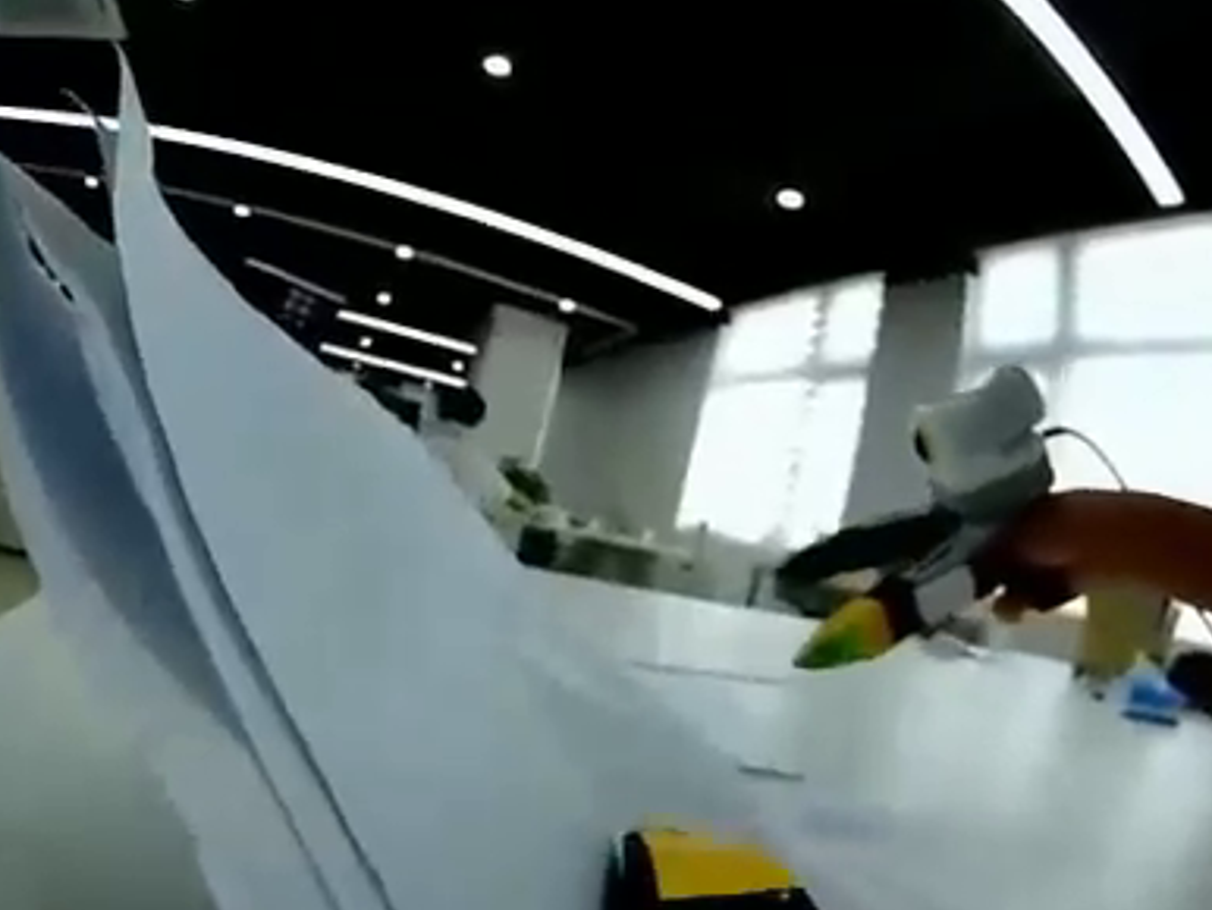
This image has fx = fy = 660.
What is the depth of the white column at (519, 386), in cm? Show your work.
Physical span ≈ 78.5 cm
Edge pixels: (474, 375), (553, 395)
Span in the image = sqrt((553 - 474)^2 + (395 - 375)^2) = 81 px
Distance from the camera = focal length * physical span / span in the image = 660 * 78.5 / 81 = 639.6 cm
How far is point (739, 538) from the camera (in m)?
4.195
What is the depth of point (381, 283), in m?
6.004
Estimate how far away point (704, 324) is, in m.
5.400
